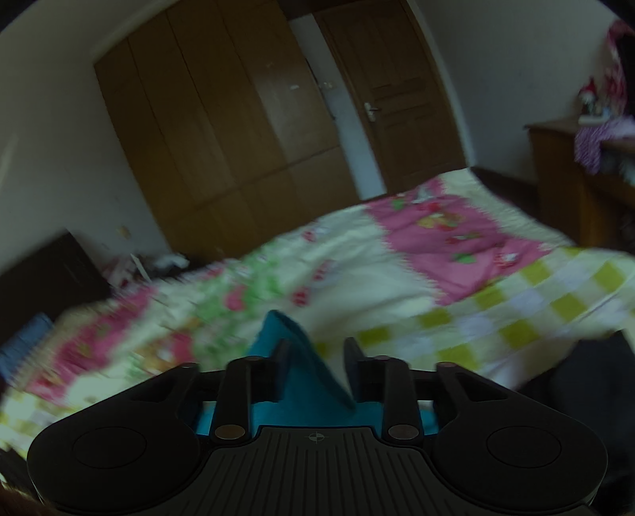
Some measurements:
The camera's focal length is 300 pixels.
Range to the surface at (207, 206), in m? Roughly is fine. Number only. 2.2
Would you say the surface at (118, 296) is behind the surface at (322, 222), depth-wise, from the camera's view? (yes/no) Yes.
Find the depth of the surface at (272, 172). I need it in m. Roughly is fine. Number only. 2.1
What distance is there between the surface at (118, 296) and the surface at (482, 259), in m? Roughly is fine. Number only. 1.7
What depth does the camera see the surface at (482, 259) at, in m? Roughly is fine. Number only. 0.5
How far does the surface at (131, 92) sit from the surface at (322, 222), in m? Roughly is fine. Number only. 2.1
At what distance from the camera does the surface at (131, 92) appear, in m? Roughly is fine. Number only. 1.7
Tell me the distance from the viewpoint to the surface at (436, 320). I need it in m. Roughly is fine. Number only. 0.5
